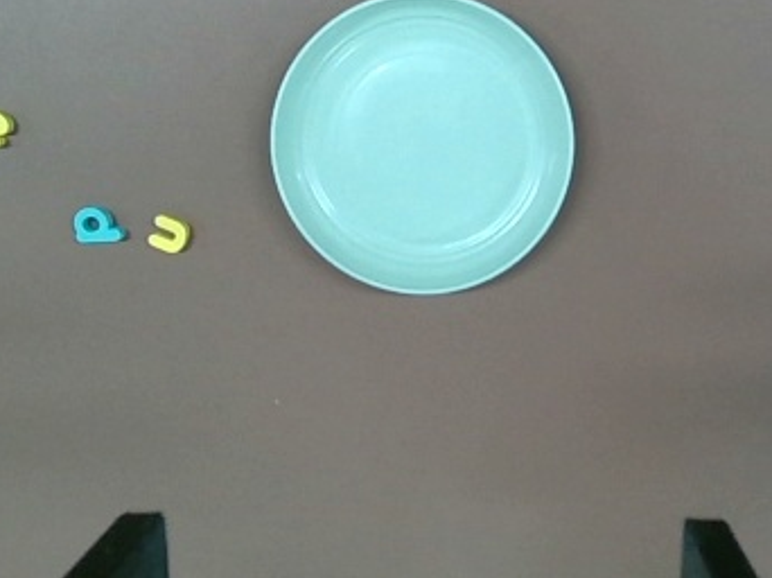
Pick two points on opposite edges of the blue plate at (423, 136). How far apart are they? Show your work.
Physical span ≈ 19.7 cm
Edges: (272, 143), (572, 143)
Span in pixels = 572 - 272 = 300 px
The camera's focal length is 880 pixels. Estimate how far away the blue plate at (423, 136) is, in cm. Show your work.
Distance = focal length · physical span / span in pixels = 880 · 19.7 / 300 = 57.8 cm
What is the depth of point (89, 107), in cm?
59.6
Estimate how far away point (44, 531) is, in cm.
65.2
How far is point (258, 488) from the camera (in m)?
0.643
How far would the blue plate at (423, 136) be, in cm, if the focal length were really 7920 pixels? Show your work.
Distance = focal length · physical span / span in pixels = 7920 · 19.7 / 300 = 520.1 cm
